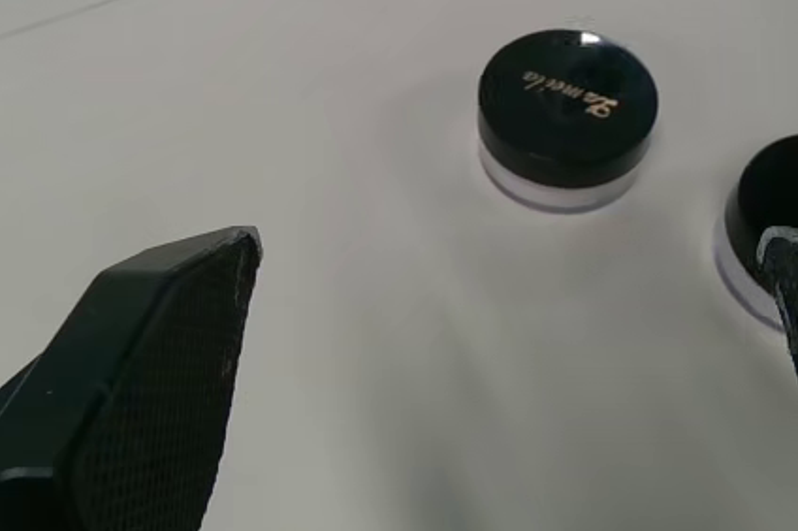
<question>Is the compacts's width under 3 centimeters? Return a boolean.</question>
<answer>false</answer>
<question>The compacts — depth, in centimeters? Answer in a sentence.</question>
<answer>The compacts sits 21.7 centimeters from the camera.</answer>
